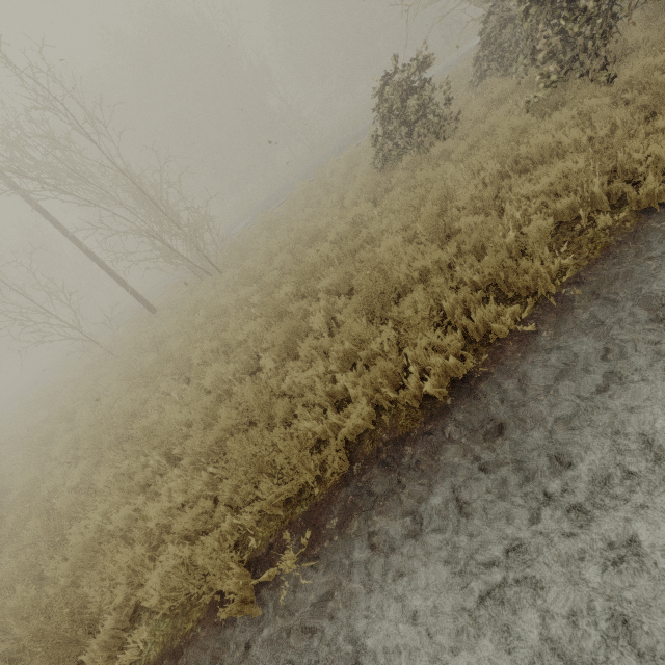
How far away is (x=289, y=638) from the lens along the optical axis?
2881mm

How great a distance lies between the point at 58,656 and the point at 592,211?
27.5ft

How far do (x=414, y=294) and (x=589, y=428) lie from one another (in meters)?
2.44

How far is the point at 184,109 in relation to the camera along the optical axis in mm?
33531

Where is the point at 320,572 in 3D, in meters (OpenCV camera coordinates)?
(-0.11, 2.24, 3.11)

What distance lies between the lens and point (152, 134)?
1276 inches

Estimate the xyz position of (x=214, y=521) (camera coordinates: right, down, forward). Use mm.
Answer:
(-1437, 2298, 4051)

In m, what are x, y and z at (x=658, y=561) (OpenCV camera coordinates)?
(2.07, 1.46, 2.12)

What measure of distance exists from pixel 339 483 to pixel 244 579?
4.20ft

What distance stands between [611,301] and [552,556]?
2.53 metres

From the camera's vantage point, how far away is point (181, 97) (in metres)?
33.5

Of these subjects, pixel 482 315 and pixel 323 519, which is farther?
pixel 482 315

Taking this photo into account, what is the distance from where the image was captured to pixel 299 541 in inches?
135

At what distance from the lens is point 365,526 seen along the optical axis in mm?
3184

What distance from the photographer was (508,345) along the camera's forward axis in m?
3.69

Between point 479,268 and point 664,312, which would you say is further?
point 479,268

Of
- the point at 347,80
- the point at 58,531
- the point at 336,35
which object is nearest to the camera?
the point at 58,531

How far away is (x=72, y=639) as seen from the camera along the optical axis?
3891mm

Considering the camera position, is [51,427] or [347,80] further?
[347,80]

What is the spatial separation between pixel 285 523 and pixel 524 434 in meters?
2.62

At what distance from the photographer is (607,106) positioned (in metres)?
5.34

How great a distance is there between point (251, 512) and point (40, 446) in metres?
9.89

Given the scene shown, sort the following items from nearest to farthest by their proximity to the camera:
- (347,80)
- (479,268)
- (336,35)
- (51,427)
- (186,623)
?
(186,623) < (479,268) < (51,427) < (336,35) < (347,80)
